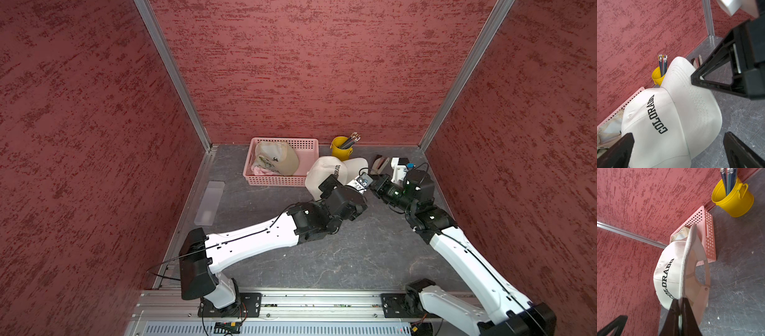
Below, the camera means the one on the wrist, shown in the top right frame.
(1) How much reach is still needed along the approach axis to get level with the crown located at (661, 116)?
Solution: The along-axis distance from the fingertips to the crown located at (661, 116) works out to 6.4 centimeters.
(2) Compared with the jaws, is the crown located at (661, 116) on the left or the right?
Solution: The side of the gripper that the crown located at (661, 116) is on is the left.
